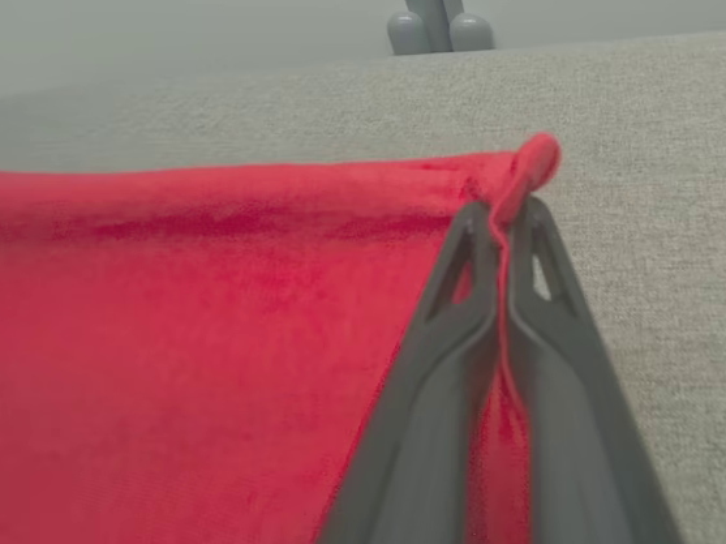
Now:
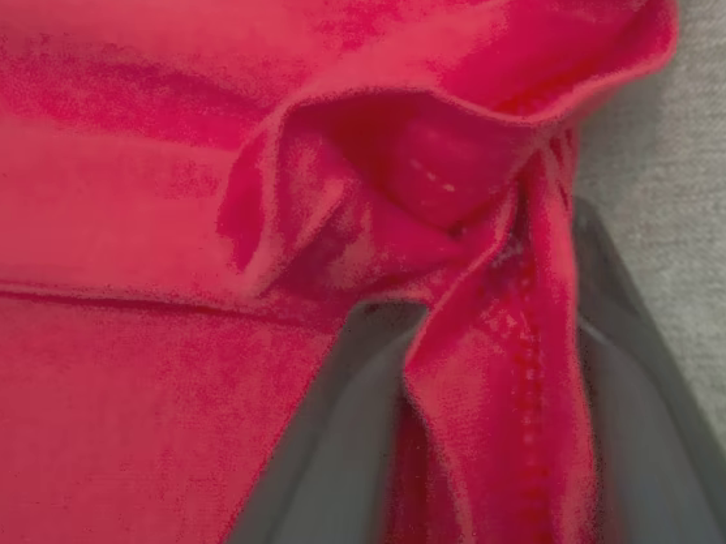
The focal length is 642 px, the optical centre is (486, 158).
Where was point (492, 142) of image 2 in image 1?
moved
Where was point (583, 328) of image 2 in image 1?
moved
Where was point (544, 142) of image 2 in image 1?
moved
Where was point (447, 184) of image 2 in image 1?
moved
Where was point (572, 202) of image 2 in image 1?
moved
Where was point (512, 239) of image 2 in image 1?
moved
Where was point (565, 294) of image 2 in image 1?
moved
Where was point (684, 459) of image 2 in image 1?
on the gripper
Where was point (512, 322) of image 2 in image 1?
moved
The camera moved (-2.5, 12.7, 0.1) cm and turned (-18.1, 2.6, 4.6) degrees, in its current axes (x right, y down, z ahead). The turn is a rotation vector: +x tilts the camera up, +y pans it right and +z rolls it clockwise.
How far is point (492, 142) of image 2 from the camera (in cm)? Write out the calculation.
Match in image 1: it moved, so can't triangulate
Depth ≈ 8.2 cm
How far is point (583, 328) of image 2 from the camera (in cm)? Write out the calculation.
Match in image 1: it moved, so can't triangulate
Depth ≈ 7.6 cm
